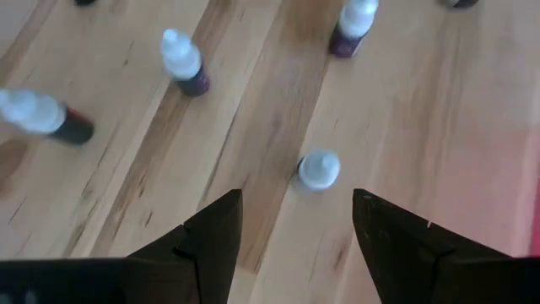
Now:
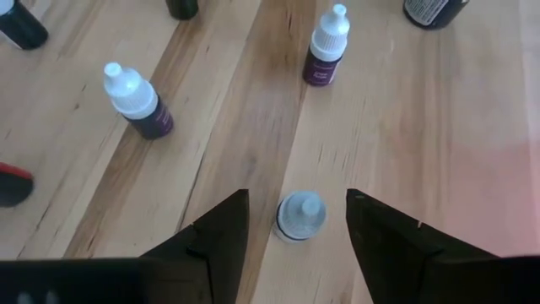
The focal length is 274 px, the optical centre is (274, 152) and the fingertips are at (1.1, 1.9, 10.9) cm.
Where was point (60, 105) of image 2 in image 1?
[113, 60]
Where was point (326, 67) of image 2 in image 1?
[351, 42]
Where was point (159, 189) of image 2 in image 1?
[196, 142]
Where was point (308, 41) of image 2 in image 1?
[337, 15]
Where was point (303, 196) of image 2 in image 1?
[321, 154]
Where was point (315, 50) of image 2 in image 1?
[342, 24]
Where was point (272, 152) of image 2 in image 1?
[296, 115]
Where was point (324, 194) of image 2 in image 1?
[338, 154]
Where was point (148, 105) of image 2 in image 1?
[194, 68]
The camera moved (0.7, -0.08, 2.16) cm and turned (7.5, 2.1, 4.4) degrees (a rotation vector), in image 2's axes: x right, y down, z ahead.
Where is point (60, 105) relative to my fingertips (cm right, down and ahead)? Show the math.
In image 1: (113, 60)
Lens distortion: small
Corrected for the turn = (113, 60) rotated by (-7.5, -2.1, -4.4) degrees = (99, 110)
Parallax in x = 99 - 60 = 39 px
Pixels from centre = 99 - 274 = -175 px
Depth = (focal length * move right - pixels from centre * move ahead) / parallax = (274 * 0.7 - (-175) * 2.16) / 39 = (191.8 - (-378)) / 39 = 569.8 / 39 = 14.6 cm
Right of the camera: about -11.6 cm
Down from the camera: about -2.6 cm
Offset = (right, down, depth) - fingertips = (-11.6, -2.6, 14.6) - (1.1, 1.9, 10.9) = (-12.7, -4.5, 3.7) cm
If I closed now, would that point be between the fingertips? no
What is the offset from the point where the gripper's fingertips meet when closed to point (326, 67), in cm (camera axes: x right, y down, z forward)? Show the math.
In image 1: (351, 42)
Lens distortion: small, but there's too little parallax to triangulate reliably
Estimated depth: about 14.4 cm
Right of the camera = (x - centre x) * depth / focal length = (326 - 274) * 14.4 / 274 = 2.7 cm
Down from the camera = (y - centre y) * depth / focal length = (67 - 152) * 14.4 / 274 = -4.5 cm
Offset = (right, down, depth) - fingertips = (2.7, -4.5, 14.4) - (1.1, 1.9, 10.9) = (1.6, -6.4, 3.5) cm
If I closed now, would that point be between the fingertips? no
